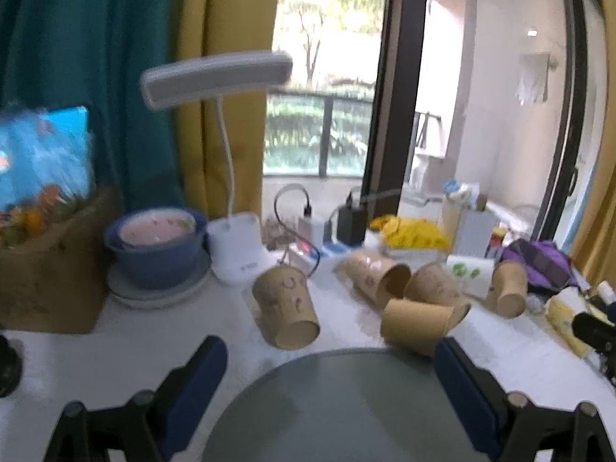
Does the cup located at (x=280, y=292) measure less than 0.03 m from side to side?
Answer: no
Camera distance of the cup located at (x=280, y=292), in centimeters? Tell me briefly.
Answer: The camera is separated from the cup located at (x=280, y=292) by 31.5 cm.
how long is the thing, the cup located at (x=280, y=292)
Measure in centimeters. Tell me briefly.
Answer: At its longest, the cup located at (x=280, y=292) measures roughly 10.0 cm.
